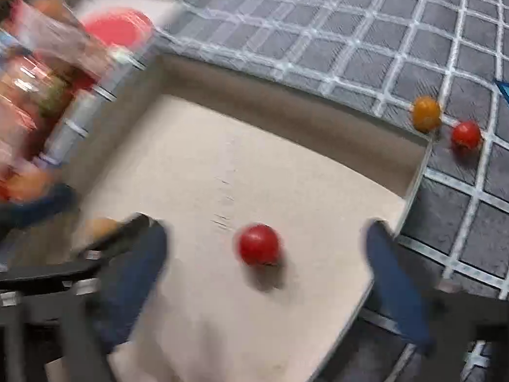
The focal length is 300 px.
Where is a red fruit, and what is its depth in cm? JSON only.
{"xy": [257, 241], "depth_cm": 13.8}
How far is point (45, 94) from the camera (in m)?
0.476
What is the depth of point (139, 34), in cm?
67.0
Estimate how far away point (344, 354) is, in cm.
11.9
